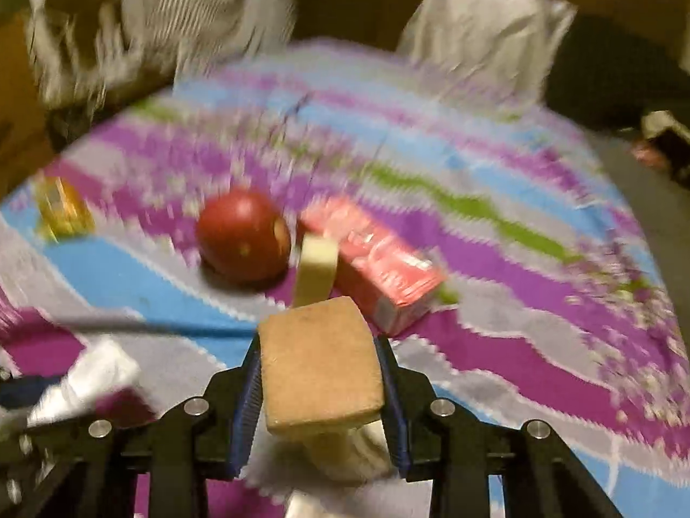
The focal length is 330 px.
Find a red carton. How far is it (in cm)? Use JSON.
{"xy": [374, 265], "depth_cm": 24.2}
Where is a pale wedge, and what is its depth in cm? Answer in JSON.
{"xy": [316, 269], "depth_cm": 22.2}
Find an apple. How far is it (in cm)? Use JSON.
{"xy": [244, 235], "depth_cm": 24.0}
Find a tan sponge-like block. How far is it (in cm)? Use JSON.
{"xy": [320, 366], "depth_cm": 10.5}
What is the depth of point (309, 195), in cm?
34.5
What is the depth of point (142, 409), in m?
0.176
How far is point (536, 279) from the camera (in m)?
0.290
